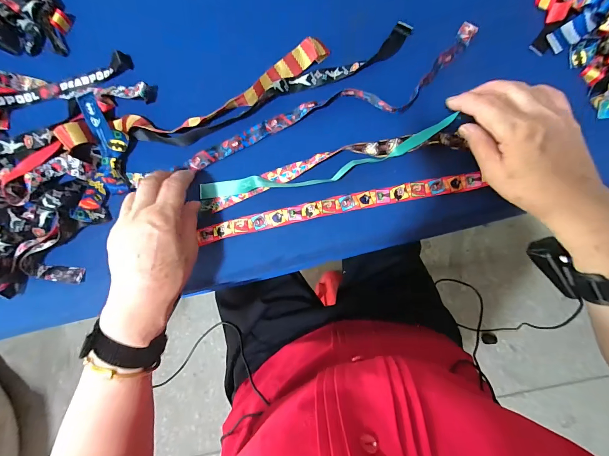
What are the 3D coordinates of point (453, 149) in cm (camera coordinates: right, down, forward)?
(18.2, -9.7, 37.1)

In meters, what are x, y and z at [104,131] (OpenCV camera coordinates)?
(-0.244, -0.117, 0.372)

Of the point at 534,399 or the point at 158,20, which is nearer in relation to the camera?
the point at 158,20

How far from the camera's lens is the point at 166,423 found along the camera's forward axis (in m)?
0.998

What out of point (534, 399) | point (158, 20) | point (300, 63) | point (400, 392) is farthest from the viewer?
point (534, 399)

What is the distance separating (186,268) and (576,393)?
4.084ft

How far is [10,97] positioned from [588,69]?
0.711 meters

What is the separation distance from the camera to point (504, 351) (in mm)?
1051

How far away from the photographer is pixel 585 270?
282 mm

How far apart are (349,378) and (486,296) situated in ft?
3.308

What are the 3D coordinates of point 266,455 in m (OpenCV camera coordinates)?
(-0.026, 0.154, 0.206)

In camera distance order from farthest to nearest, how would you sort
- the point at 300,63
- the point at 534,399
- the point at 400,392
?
the point at 534,399, the point at 300,63, the point at 400,392

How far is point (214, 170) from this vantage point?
14.93 inches

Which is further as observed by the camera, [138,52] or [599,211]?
[138,52]

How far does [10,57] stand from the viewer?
398mm

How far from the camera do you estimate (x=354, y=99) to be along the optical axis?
37.7 centimetres

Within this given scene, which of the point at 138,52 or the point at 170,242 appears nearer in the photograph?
the point at 170,242

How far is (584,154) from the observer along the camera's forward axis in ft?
0.893

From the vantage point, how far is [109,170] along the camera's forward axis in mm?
366

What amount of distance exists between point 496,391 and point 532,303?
0.331 metres

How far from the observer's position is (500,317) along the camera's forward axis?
104.7cm

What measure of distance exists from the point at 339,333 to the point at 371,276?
21.4 cm

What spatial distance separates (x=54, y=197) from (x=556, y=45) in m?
0.621
